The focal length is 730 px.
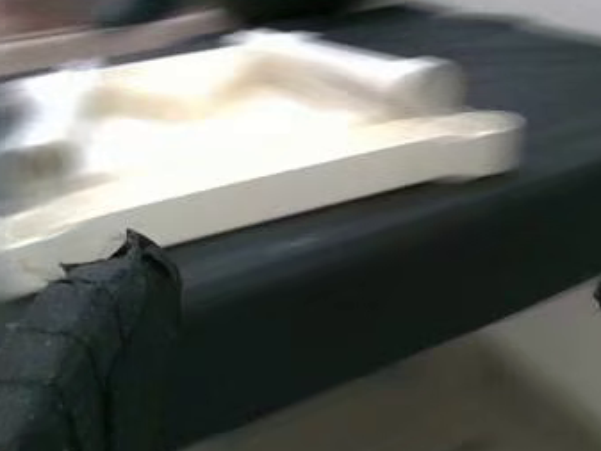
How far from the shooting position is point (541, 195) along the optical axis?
52.9cm

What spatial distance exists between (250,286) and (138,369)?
373 mm

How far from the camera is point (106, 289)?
0.286ft

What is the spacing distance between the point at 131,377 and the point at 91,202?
1.441 feet

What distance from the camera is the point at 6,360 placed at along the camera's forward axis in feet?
0.244

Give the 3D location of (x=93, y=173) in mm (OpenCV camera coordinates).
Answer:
(-150, -39, 545)

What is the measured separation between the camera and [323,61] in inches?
29.66

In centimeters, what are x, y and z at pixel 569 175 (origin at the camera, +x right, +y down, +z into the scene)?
(20.8, -3.8, 54.1)

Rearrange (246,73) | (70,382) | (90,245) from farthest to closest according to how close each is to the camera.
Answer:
1. (246,73)
2. (90,245)
3. (70,382)

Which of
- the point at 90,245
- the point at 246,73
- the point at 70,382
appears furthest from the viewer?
the point at 246,73

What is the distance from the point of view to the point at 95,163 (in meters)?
0.550

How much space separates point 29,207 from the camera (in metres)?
0.514

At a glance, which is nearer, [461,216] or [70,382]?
[70,382]

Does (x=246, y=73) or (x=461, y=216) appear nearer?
(x=461, y=216)

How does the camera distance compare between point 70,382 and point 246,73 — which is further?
point 246,73

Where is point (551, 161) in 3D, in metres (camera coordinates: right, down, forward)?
(0.202, -0.051, 0.563)

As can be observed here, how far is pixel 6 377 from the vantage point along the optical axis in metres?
0.072

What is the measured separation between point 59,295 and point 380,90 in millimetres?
589

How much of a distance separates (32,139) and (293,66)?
362 millimetres

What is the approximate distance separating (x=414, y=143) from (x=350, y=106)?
0.175 m

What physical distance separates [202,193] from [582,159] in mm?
297

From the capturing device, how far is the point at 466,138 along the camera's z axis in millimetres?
546

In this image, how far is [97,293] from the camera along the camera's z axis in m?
0.086
